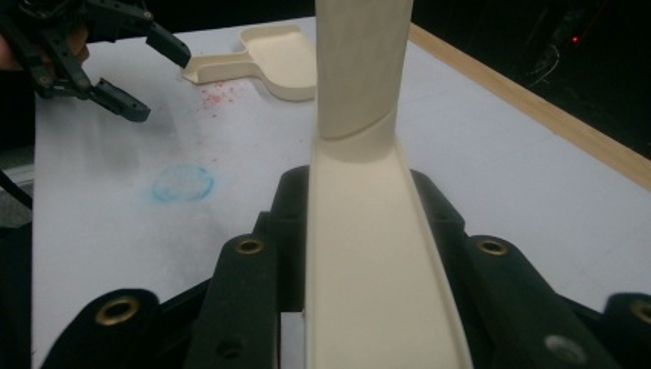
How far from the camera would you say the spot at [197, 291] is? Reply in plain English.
From where the picture was taken, the spot at [197, 291] is about 7.1 centimeters away.
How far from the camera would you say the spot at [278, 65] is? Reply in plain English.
From where the picture was taken, the spot at [278, 65] is about 43.1 centimeters away.
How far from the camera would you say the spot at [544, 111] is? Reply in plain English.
From where the picture was taken, the spot at [544, 111] is about 44.3 centimeters away.
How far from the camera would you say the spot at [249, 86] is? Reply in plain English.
From where the picture was taken, the spot at [249, 86] is about 39.1 centimeters away.
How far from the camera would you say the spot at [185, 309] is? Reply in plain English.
From where the picture was taken, the spot at [185, 309] is about 6.7 centimeters away.
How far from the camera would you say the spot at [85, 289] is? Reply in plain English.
From where the picture was taken, the spot at [85, 289] is about 21.0 centimeters away.
